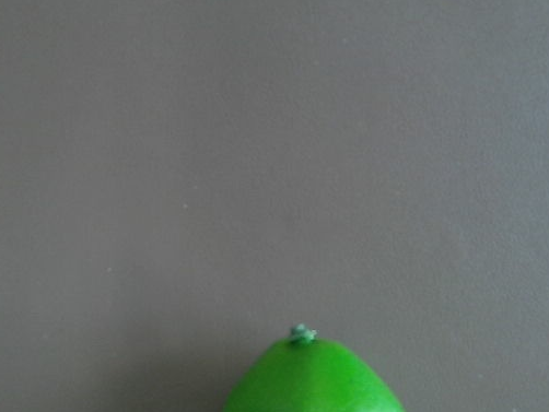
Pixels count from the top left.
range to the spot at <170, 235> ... 16 cm
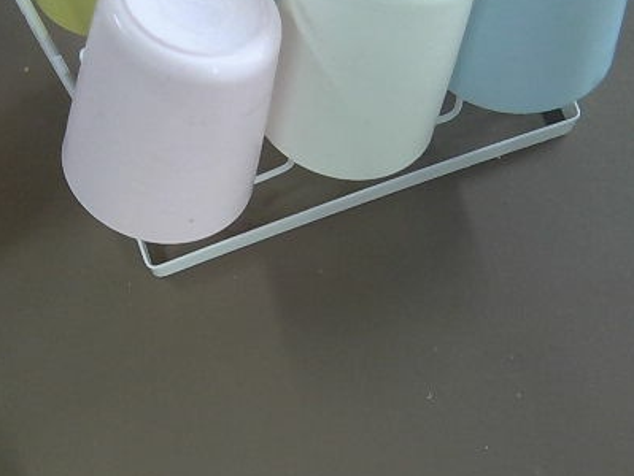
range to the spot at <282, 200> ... 38 cm
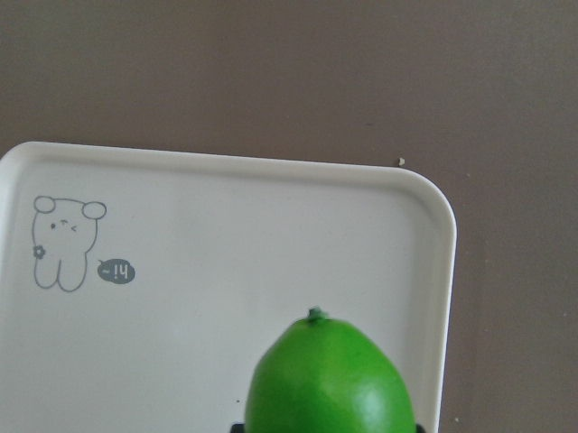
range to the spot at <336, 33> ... 25 cm
